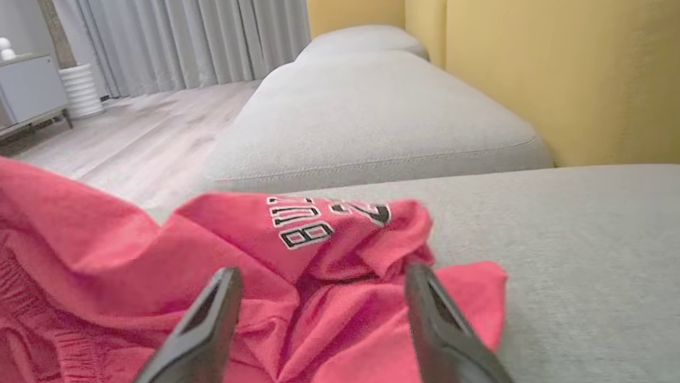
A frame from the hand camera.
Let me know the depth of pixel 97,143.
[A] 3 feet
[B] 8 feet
B
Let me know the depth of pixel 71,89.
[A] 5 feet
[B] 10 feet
B
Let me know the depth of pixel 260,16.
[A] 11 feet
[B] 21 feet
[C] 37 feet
A
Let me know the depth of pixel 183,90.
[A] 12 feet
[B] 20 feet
A
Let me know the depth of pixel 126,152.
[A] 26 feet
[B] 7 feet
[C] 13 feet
B
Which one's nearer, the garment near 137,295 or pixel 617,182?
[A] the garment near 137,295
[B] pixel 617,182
A
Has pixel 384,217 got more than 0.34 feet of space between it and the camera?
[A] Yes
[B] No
A
